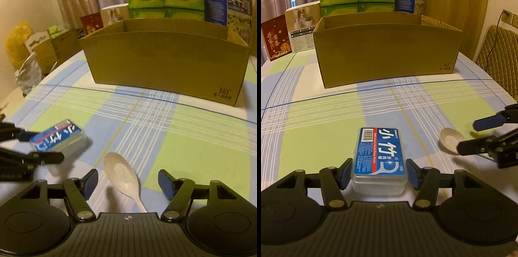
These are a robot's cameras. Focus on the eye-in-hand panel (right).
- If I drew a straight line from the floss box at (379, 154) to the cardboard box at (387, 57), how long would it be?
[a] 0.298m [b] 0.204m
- [b] 0.204m
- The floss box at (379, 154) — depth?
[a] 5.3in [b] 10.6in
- [a] 5.3in
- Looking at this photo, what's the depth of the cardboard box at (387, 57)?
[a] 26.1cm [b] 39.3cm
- [a] 26.1cm
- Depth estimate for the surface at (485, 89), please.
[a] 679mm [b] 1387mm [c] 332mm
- [c] 332mm
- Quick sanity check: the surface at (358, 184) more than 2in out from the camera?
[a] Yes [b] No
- [a] Yes
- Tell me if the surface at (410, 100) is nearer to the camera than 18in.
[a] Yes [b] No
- [a] Yes
